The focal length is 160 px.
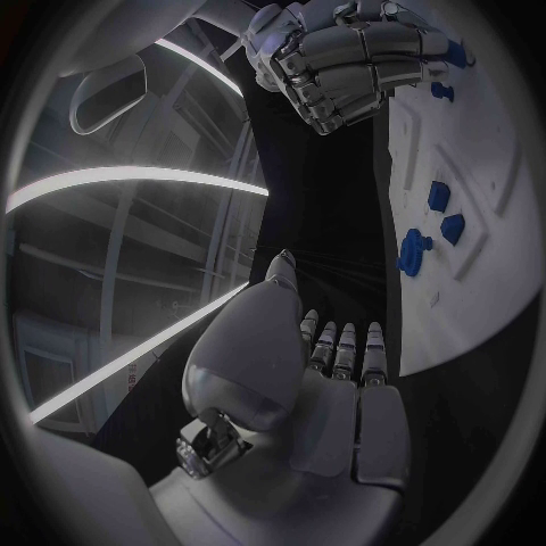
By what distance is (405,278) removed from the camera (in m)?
0.211

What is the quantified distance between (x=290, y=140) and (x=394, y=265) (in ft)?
4.042

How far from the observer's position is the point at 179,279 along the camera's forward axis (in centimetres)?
234.1

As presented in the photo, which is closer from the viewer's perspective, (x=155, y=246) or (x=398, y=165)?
(x=398, y=165)

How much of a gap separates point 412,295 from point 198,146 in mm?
3090

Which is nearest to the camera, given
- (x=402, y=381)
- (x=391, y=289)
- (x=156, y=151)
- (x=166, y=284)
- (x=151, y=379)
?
(x=402, y=381)

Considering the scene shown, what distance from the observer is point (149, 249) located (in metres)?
1.770

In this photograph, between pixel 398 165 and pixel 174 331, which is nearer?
pixel 398 165

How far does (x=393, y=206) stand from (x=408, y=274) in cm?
18.9

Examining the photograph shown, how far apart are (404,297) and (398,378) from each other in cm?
11.4

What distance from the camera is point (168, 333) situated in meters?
1.548

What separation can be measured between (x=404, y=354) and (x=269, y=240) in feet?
5.103

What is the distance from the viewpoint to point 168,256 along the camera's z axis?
2095 millimetres

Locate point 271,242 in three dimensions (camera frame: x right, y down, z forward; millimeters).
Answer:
(-41, -261, 1628)

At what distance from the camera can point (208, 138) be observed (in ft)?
7.466

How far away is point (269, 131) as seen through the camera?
1193 mm

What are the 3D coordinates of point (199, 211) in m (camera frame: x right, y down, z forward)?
(-1.351, -0.892, 2.460)

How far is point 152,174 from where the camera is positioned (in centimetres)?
103.6

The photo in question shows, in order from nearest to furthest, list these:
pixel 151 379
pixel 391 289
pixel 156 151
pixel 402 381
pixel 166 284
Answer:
pixel 402 381 → pixel 391 289 → pixel 151 379 → pixel 156 151 → pixel 166 284

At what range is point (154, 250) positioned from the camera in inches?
72.58

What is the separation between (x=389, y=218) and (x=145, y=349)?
217.7cm

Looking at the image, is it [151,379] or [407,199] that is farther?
[151,379]

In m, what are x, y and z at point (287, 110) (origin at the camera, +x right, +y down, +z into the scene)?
(0.096, -1.029, 0.952)
